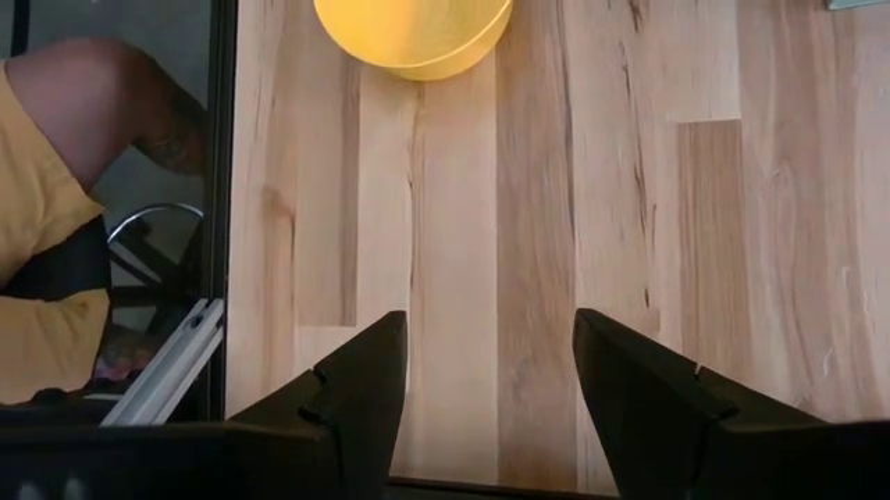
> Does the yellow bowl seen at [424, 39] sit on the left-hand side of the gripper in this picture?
Yes.
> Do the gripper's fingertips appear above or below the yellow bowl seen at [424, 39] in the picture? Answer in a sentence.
The gripper's fingertips appear below the yellow bowl seen at [424, 39] in the picture.
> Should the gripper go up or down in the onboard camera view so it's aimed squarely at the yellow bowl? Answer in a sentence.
Camera frame says up.
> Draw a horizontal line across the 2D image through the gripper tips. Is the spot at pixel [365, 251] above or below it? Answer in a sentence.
In the 2D image, the spot at pixel [365, 251] is above the gripper tips.
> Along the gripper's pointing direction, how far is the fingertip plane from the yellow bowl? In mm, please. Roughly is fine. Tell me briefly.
Something like 213 millimetres.
